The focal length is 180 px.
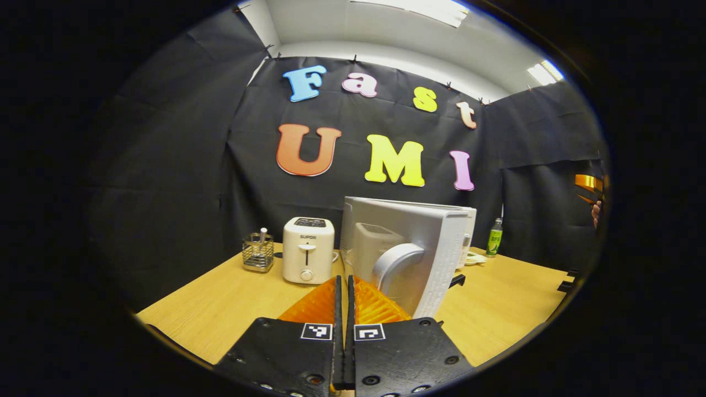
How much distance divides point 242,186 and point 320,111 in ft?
1.92

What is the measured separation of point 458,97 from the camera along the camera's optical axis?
93.9cm

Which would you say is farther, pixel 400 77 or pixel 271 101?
pixel 400 77

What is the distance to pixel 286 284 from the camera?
0.35 metres

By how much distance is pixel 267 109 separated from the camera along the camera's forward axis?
2.430ft

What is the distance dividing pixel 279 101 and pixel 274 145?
0.32m

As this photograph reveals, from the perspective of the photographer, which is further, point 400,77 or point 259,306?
point 400,77

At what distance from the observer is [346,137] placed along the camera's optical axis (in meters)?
0.84

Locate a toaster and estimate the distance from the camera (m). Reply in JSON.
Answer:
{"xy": [307, 248], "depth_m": 0.350}

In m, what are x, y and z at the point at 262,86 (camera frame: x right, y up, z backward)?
(-0.508, 0.752, -0.722)

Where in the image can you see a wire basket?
(257, 252)

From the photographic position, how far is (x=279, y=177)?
759 mm

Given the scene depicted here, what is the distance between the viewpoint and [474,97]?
963 millimetres

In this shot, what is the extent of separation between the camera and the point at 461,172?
88.8cm

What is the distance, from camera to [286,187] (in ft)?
2.51

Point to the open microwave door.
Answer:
(408,248)

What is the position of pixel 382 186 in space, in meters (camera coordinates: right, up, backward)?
(0.163, 0.081, -0.863)

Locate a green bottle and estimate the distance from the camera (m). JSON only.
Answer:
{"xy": [493, 236], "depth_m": 0.563}

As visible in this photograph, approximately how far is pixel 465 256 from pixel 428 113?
0.97 metres

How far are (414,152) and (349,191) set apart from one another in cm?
44.6

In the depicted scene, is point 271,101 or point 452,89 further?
point 452,89
